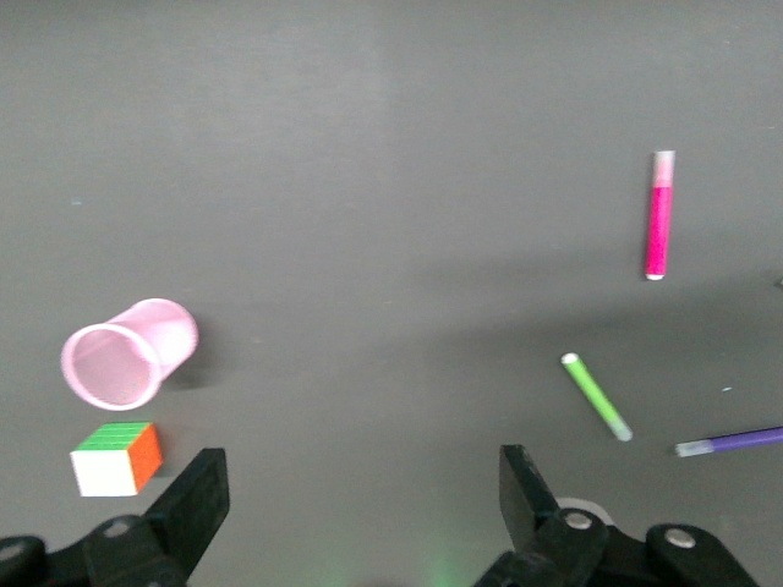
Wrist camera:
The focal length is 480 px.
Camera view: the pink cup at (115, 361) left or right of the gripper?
Left for the pink cup at (115, 361).
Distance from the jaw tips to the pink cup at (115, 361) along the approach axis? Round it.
0.34 m ahead.
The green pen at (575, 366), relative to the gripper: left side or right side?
The green pen at (575, 366)? right.
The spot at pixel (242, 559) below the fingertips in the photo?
Yes.
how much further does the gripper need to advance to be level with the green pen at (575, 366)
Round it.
Something like 0.36 m.
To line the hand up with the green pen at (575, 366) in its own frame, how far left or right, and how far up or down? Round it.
It's 0.21 m to the right and 0.05 m down.
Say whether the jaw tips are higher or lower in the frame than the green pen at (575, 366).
In the frame, the jaw tips appear lower than the green pen at (575, 366).
